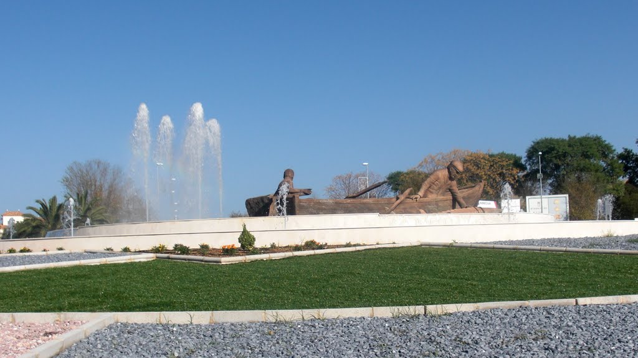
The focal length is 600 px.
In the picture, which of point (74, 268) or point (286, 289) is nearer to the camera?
point (286, 289)

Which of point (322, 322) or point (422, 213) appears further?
point (422, 213)

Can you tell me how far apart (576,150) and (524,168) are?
564 cm

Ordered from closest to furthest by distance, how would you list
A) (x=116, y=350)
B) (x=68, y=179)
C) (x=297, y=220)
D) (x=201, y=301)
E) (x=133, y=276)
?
(x=116, y=350) → (x=201, y=301) → (x=133, y=276) → (x=297, y=220) → (x=68, y=179)

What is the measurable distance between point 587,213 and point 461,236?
27.9m

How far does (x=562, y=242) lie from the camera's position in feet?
54.9

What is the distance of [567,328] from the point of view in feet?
20.8

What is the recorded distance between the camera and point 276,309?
780cm

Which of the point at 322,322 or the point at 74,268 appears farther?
the point at 74,268

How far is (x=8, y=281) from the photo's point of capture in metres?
11.3

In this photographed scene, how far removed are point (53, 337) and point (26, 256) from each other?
1058 centimetres

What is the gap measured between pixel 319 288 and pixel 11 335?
4452 mm

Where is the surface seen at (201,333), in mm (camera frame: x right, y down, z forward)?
(-1310, 1724, 6727)

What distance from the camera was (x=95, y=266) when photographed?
1278 centimetres

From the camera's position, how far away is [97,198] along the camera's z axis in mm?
41594

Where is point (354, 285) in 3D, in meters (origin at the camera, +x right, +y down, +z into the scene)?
(0.58, 1.74, 9.84)

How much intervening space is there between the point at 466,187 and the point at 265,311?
62.7 ft

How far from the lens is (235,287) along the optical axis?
32.5 feet

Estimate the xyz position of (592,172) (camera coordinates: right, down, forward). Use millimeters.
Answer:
(23796, -596, 52406)

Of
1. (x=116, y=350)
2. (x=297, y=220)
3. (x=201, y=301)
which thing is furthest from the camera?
(x=297, y=220)

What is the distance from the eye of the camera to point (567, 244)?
52.0 feet

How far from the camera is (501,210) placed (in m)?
24.9

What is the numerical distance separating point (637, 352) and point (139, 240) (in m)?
14.4
